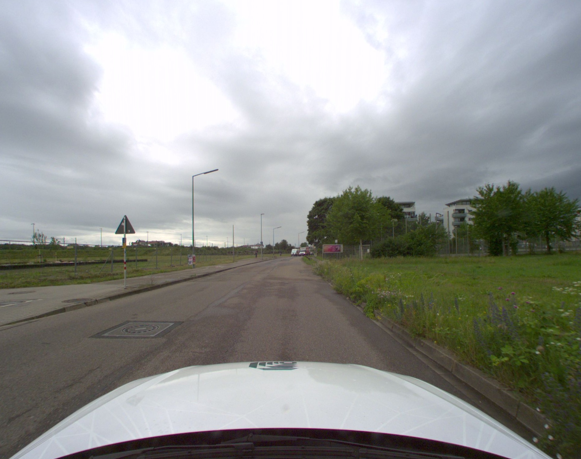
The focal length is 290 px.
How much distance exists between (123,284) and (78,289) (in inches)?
68.8

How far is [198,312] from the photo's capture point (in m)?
6.90

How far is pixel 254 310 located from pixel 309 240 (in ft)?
226

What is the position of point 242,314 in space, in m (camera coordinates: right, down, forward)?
(-1.16, 1.99, 6.71)

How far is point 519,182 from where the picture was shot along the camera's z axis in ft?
119

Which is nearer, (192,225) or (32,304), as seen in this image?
(32,304)

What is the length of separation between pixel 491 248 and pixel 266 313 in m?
46.0

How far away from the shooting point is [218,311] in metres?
7.05

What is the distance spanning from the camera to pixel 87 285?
38.1 feet

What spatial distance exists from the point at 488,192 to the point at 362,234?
1918 centimetres

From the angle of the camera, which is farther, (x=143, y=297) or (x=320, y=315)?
(x=143, y=297)

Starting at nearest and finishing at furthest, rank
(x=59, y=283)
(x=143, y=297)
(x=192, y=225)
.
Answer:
(x=143, y=297) → (x=59, y=283) → (x=192, y=225)

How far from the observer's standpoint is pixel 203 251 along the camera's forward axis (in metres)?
45.2

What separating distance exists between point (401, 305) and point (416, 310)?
0.49 metres

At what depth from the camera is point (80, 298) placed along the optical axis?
830 cm

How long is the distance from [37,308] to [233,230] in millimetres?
36259

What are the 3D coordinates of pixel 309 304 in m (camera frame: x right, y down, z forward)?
(0.51, 2.10, 8.19)

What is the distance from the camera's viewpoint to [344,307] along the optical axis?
25.2ft

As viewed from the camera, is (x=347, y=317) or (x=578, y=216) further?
(x=578, y=216)

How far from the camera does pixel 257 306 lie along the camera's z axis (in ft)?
25.6

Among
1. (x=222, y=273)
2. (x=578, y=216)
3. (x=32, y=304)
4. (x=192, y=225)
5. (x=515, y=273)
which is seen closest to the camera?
(x=32, y=304)

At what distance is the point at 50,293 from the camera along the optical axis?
9.37 meters

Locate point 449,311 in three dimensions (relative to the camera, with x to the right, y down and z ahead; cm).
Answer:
(254, 131, 483)
